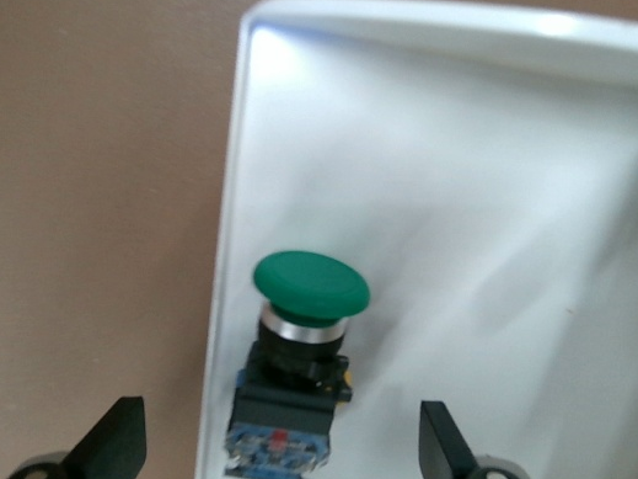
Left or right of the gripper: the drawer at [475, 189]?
Right.
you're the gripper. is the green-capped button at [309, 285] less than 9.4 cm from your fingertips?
Yes.
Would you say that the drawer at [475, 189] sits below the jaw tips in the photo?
No.
